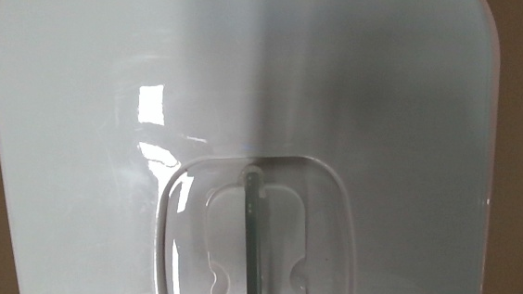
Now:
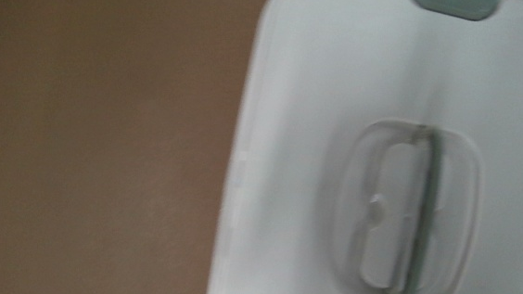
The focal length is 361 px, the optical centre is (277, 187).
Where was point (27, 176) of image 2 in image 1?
out of view
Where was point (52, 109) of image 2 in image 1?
out of view
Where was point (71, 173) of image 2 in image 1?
out of view
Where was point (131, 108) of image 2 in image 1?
out of view
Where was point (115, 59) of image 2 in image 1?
out of view
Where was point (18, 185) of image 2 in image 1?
out of view
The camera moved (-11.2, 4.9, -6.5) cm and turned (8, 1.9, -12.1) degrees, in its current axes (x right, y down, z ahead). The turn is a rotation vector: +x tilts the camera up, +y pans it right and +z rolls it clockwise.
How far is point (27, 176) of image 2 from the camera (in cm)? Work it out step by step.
Match in image 1: out of view, so can't triangulate
Depth by eye ≈ 35.0 cm
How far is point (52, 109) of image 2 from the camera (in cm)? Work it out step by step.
Match in image 1: out of view, so can't triangulate
Depth by eye ≈ 34.6 cm
